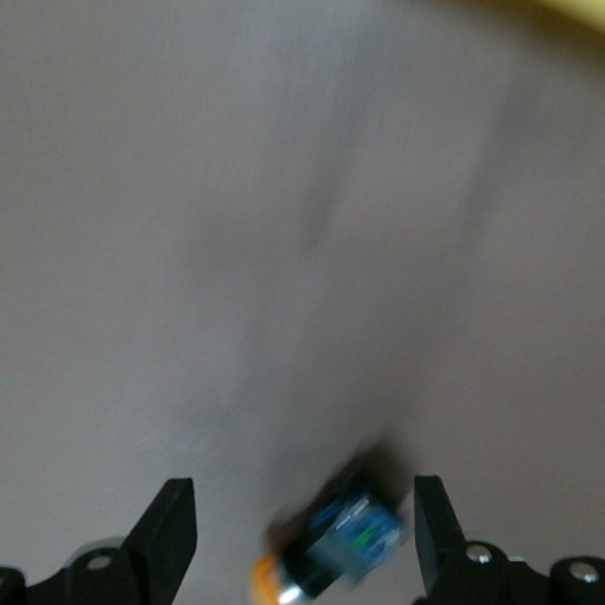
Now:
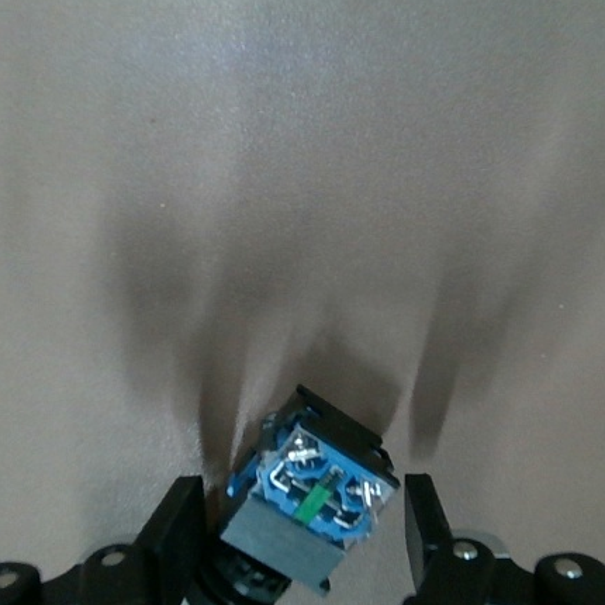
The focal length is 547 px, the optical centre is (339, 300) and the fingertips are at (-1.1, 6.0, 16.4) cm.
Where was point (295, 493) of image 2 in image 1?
[352, 533]
